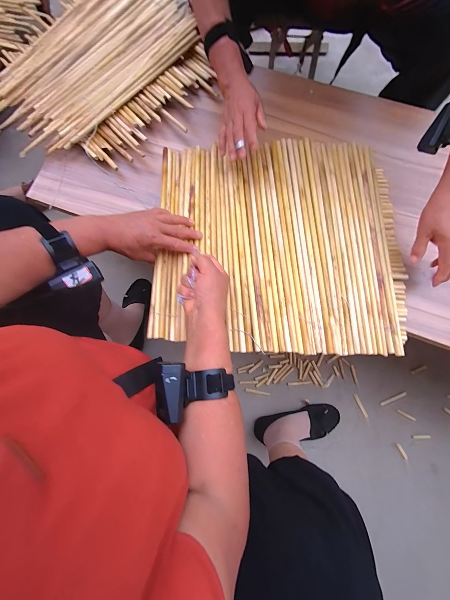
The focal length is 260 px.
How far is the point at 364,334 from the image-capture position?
0.45 metres

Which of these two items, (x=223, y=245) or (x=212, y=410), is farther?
(x=223, y=245)

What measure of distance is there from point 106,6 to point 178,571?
1.05 metres

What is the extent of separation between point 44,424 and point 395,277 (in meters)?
0.56

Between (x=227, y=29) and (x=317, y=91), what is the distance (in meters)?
0.24

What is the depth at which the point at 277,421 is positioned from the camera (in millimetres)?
659

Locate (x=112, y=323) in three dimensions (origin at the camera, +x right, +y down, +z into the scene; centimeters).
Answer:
(-27.7, 5.9, 63.3)

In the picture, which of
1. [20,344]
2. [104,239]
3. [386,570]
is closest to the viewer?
[20,344]

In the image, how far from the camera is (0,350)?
0.22 meters

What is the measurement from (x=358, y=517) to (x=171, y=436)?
0.27 m

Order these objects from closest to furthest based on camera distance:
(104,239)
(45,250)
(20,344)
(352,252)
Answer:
(20,344)
(45,250)
(104,239)
(352,252)

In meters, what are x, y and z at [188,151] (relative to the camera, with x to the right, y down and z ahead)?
(-0.082, -0.332, 0.573)

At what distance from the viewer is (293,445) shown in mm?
558

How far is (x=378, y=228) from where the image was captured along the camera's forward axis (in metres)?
0.50

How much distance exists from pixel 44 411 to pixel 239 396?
1.963 ft

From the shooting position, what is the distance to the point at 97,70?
1.982ft

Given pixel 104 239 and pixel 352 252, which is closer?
pixel 104 239

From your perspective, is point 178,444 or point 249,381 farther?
point 249,381

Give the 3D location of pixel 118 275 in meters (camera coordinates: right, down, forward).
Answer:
(-0.338, -0.079, 0.812)

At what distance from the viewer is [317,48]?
830 millimetres

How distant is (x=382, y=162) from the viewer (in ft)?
1.81

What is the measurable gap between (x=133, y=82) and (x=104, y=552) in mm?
775

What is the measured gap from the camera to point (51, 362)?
0.25 meters
